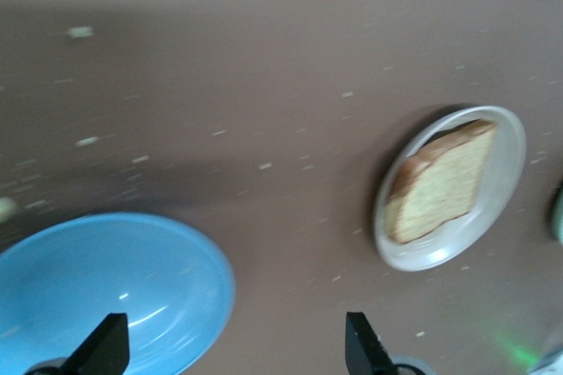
which way from the blue plate @ (31, 305) is the gripper in the image, left or right?
Answer: right
Looking at this image, is the gripper to the left of the bread slice @ (436, 181)? Reply YES or NO.
Answer: YES
If the gripper were moved 0.05 metres forward, would its fingertips pass beyond the blue plate @ (31, 305)? Reply YES or NO.
Answer: NO
Say the robot moves its gripper 0.15 metres forward in the direction it's pointing. Would the fingertips end up past where they'd be level with the bread slice @ (436, 181)? Reply YES or NO.
Answer: NO
If the robot picked up the bread slice @ (436, 181) and carried it over to the blue plate @ (31, 305), would it move up or down in the image?
Answer: down
